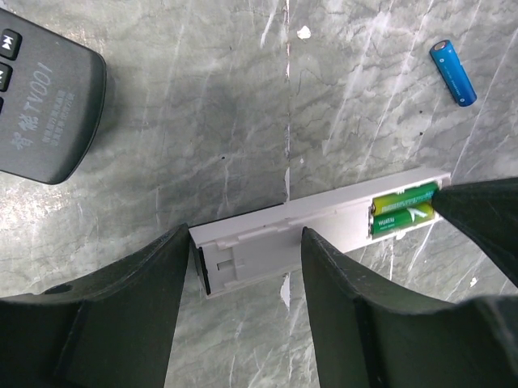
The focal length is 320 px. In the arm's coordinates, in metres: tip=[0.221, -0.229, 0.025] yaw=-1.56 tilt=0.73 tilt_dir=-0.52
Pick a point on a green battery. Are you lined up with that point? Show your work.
Green battery: at (414, 196)
Spot straight below the gripper: (245, 233)
Error right in the image ≈ 0.096 m
Error up in the image ≈ 0.012 m
Image right, in the arm's axes = (cos(yaw), sin(yaw)) = (cos(-1.56), sin(-1.56)) = (0.011, -1.000)
Image up, in the arm's axes = (-sin(yaw), cos(yaw)) = (1.000, 0.011)
Move = error right × image right + error up × image up = 0.096 × (0.011, -1.000) + 0.012 × (1.000, 0.011) = (0.013, -0.096) m
New position = tip + move = (0.221, -0.229) + (0.013, -0.096) = (0.234, -0.325) m
Distance to move = √(0.013² + (-0.096)²) = 0.097 m
Lined up (within 0.02 m)? 0.097 ≥ 0.02, so no
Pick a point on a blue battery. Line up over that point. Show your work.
Blue battery: at (443, 52)
Spot straight below the gripper: (245, 233)
Error right in the image ≈ 0.117 m
Error up in the image ≈ 0.089 m
Image right, in the arm's axes = (cos(yaw), sin(yaw)) = (cos(-1.56), sin(-1.56)) = (0.011, -1.000)
Image up, in the arm's axes = (-sin(yaw), cos(yaw)) = (1.000, 0.011)
Move = error right × image right + error up × image up = 0.117 × (0.011, -1.000) + 0.089 × (1.000, 0.011) = (0.090, -0.116) m
New position = tip + move = (0.221, -0.229) + (0.090, -0.116) = (0.311, -0.345) m
Distance to move = √(0.090² + (-0.116)²) = 0.147 m
Already lined up (within 0.02 m)? 0.147 ≥ 0.02, so no
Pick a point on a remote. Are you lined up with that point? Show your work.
Remote: at (53, 77)
Spot straight below the gripper: (245, 233)
Error right in the image ≈ -0.067 m
Error up in the image ≈ 0.067 m
Image right, in the arm's axes = (cos(yaw), sin(yaw)) = (cos(-1.56), sin(-1.56)) = (0.011, -1.000)
Image up, in the arm's axes = (-sin(yaw), cos(yaw)) = (1.000, 0.011)
Move = error right × image right + error up × image up = -0.067 × (0.011, -1.000) + 0.067 × (1.000, 0.011) = (0.066, 0.068) m
New position = tip + move = (0.221, -0.229) + (0.066, 0.068) = (0.287, -0.161) m
Distance to move = √(0.066² + 0.068²) = 0.095 m
Lined up (within 0.02 m)? 0.095 ≥ 0.02, so no
